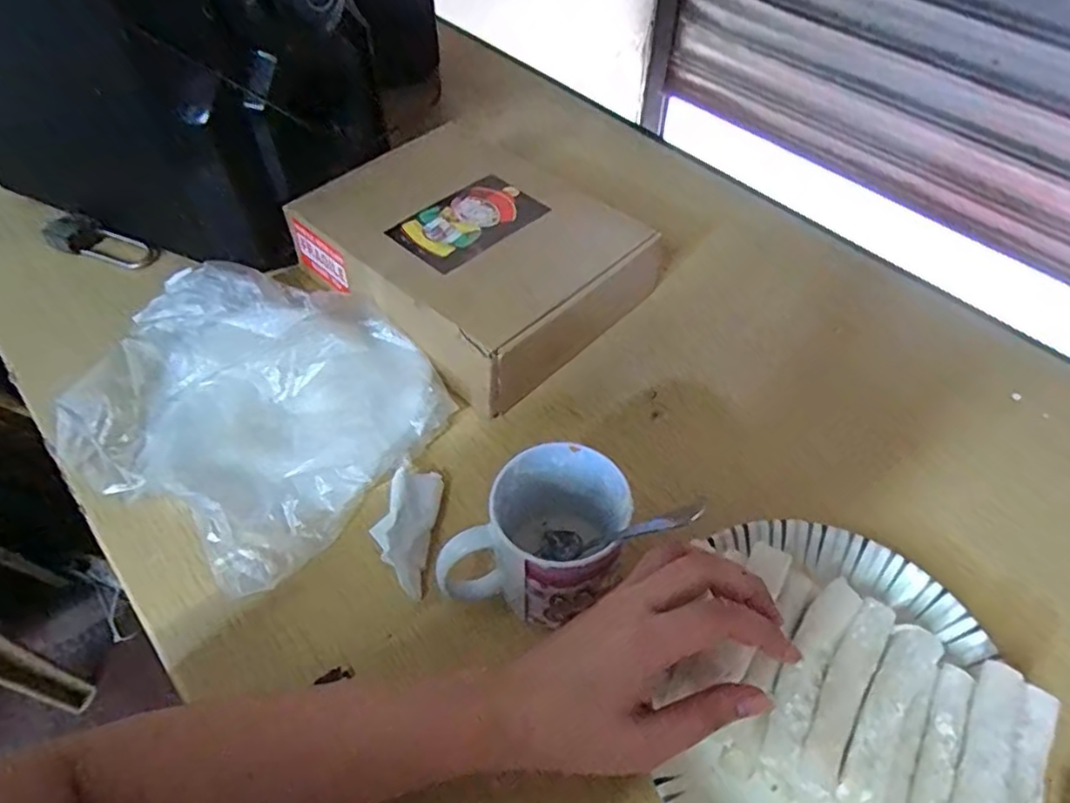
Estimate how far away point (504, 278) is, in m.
0.54
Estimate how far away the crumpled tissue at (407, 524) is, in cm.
43.7
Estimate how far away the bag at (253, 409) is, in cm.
48.8
